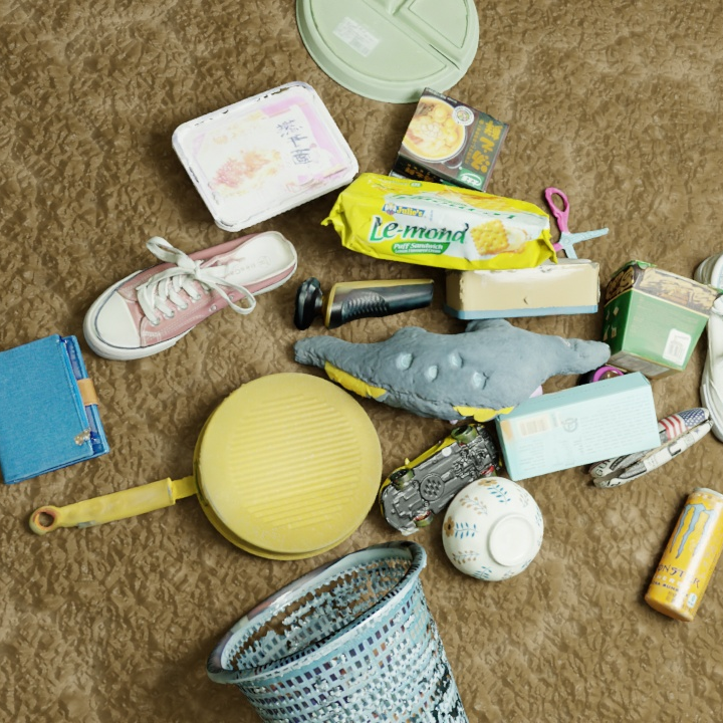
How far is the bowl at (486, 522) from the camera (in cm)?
99.0
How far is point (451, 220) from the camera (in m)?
0.977
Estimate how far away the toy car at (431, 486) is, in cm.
100.9
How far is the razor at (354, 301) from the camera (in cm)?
103.8
